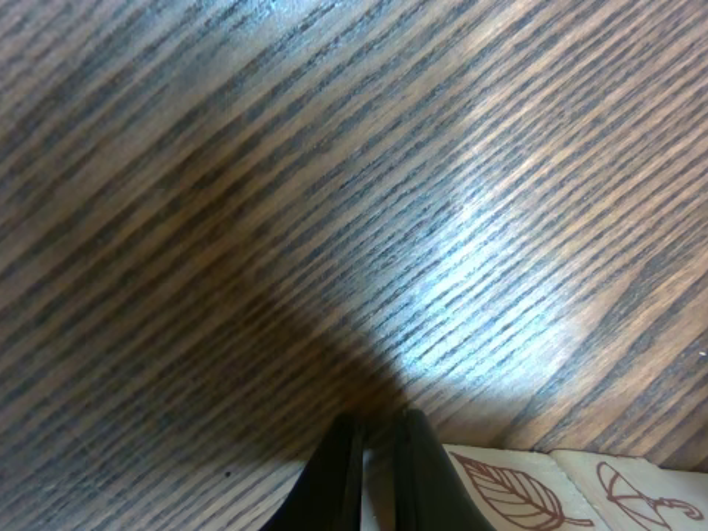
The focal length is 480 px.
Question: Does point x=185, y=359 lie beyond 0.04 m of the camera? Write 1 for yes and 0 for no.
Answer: 1

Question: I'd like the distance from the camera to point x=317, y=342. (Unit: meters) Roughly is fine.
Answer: 0.09 m

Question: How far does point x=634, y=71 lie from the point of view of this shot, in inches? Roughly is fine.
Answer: 3 in

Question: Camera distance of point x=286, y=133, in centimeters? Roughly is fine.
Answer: 8 cm

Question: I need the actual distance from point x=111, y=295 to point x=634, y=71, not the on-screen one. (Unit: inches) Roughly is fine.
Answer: 4 in

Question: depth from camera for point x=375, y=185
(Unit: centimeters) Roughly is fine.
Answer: 8 cm

